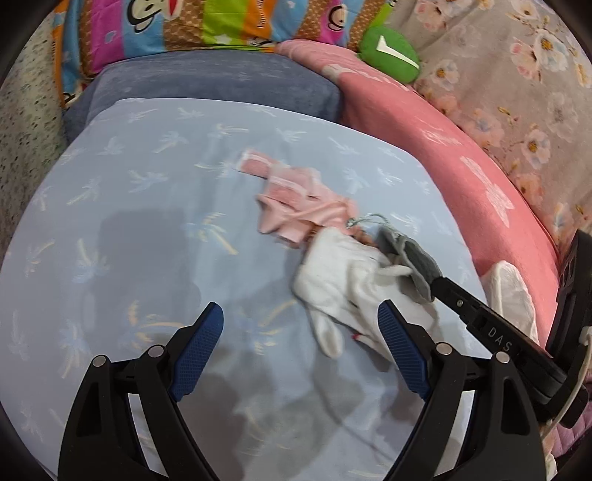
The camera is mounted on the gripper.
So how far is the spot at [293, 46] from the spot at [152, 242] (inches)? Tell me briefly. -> Approximately 36.5 inches.
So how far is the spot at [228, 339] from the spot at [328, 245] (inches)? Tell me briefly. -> Approximately 4.2 inches.
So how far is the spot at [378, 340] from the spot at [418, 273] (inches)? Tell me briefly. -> Approximately 2.6 inches.
